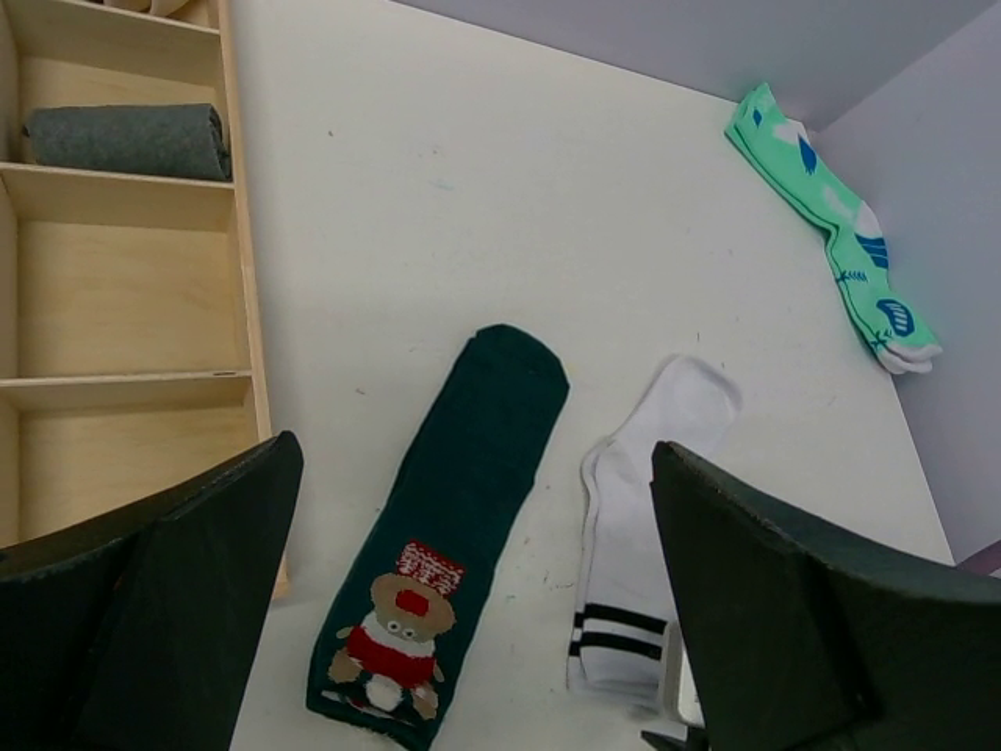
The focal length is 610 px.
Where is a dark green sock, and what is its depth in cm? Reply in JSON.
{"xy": [398, 632], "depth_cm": 34.7}
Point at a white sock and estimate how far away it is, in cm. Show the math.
Location: (690, 406)
Edge pixels: (589, 693), (683, 357)
Span in the image = sqrt((683 - 589)**2 + (693 - 357)**2) = 349 px
Physical span ~ 27.4 cm
Distance from the camera = focal length * physical span / span in the image = 610 * 27.4 / 349 = 47.9 cm
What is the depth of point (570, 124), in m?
0.563
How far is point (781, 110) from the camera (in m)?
0.742
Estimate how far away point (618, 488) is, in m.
0.459
